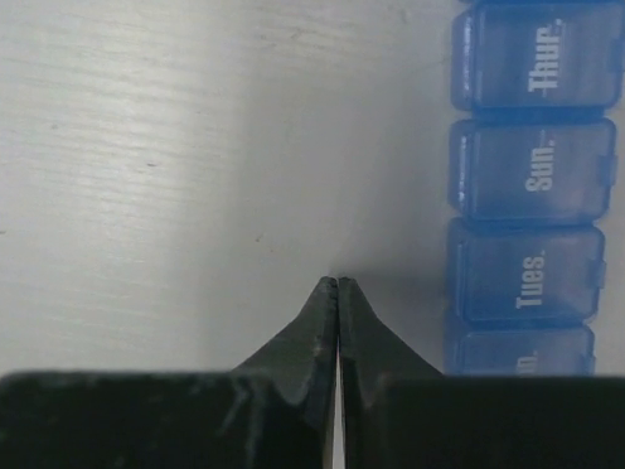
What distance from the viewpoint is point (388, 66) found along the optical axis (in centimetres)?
13.6

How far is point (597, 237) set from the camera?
0.411ft

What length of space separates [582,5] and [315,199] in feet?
0.277

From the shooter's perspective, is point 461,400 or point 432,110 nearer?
point 461,400

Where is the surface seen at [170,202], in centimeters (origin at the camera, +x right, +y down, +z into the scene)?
(-4.2, -0.9, 14.7)

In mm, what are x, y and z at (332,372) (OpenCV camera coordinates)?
(3, 22, 80)

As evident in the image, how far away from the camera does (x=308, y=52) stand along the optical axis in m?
0.136

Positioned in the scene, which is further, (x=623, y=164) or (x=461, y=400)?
(x=623, y=164)

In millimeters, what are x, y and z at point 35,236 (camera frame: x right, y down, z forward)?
(-82, 1, 151)

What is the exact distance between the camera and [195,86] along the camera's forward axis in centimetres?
13.9

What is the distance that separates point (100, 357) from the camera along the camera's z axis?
0.160m

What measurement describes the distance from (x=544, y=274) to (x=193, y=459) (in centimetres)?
11.8

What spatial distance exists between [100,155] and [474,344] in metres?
0.118

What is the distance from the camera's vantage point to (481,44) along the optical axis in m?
0.114

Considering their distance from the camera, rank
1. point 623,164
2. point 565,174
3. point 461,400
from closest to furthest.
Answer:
point 461,400 < point 565,174 < point 623,164

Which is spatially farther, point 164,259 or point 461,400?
point 164,259

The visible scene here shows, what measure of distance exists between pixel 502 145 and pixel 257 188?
69mm

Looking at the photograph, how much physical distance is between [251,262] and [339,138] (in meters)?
0.046

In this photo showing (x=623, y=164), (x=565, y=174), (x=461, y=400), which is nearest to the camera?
(x=461, y=400)

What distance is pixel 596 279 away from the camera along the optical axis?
0.128 metres

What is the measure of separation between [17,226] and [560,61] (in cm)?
15.7

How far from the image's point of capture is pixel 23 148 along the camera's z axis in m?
0.144

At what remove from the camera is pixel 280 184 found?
0.145 m
